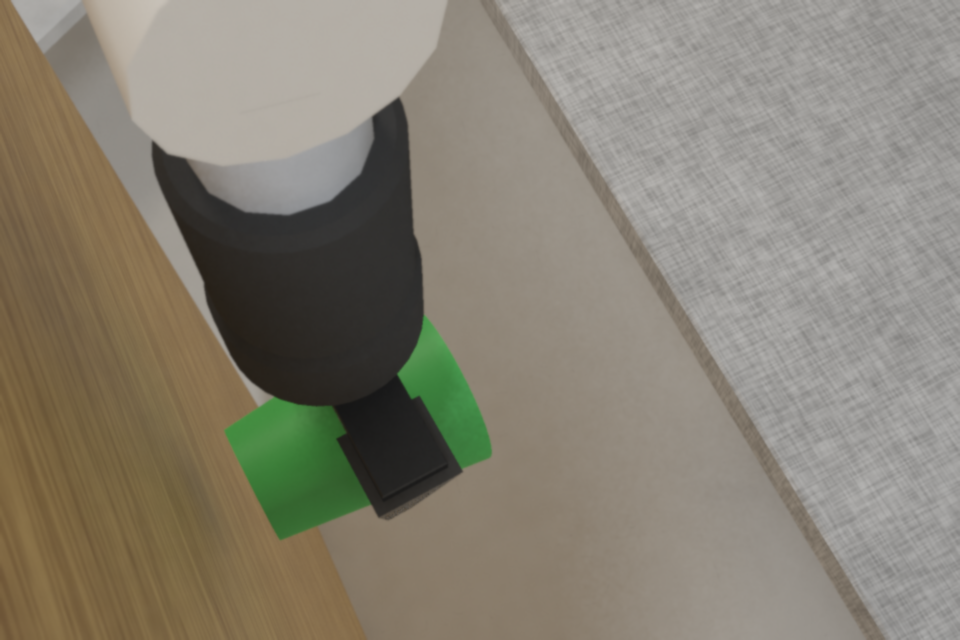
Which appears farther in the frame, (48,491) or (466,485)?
(466,485)

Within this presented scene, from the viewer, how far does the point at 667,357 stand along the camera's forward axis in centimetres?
145.8

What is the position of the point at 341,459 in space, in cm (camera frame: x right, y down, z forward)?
(-5.8, 5.8, 46.9)

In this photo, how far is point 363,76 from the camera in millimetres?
214

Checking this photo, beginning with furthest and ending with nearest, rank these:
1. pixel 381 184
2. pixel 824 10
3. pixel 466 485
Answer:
1. pixel 466 485
2. pixel 824 10
3. pixel 381 184

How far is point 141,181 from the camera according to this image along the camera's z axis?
1569 mm

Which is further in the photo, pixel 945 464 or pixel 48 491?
pixel 945 464

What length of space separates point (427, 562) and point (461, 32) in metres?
0.776

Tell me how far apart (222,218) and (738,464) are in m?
1.215

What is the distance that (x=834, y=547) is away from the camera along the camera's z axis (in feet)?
1.926

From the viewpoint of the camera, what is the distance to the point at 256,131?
21.4cm

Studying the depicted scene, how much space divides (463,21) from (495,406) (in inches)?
23.60

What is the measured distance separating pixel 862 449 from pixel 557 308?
0.890 m

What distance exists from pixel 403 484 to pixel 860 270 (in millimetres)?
386

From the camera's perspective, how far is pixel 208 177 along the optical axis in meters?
0.260

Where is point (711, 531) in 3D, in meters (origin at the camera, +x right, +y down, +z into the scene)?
(0.281, 0.257, 1.370)

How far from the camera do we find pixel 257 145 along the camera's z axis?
0.218 m

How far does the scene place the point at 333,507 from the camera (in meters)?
0.478

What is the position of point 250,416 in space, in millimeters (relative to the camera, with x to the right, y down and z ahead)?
(-98, 41, 484)

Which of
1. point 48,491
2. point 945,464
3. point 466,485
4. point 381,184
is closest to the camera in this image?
point 48,491

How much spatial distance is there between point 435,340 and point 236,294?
190 millimetres

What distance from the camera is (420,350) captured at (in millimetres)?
478
